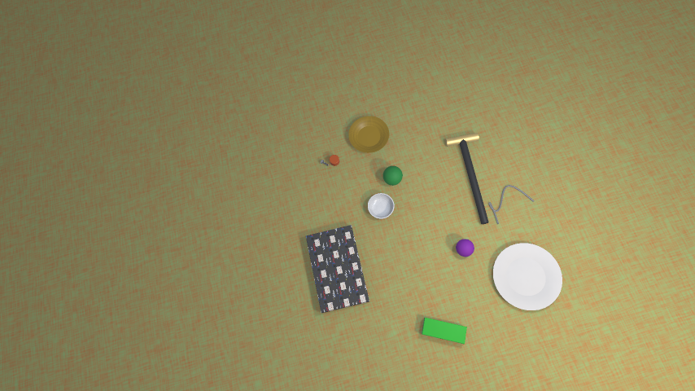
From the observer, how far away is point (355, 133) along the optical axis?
1546 millimetres

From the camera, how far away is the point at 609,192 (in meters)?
1.418

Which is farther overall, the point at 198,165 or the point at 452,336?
the point at 198,165

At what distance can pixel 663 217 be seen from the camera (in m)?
1.380

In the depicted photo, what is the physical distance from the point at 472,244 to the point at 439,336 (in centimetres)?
29.9

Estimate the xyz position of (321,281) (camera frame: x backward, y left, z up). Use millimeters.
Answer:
(-1377, 82, -274)

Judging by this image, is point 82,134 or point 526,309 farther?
point 82,134

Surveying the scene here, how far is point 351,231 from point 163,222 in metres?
0.667

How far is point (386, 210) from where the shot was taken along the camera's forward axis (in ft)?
4.775

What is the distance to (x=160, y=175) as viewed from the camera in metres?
1.568

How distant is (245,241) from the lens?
57.72 inches

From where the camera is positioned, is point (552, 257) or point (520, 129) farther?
point (520, 129)

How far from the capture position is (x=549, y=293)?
4.348ft

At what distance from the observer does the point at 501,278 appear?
1.352 m

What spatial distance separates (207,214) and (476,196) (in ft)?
3.012

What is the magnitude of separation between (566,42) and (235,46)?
49.61 inches

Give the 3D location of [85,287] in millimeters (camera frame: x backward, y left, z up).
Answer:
(-1461, 890, -313)
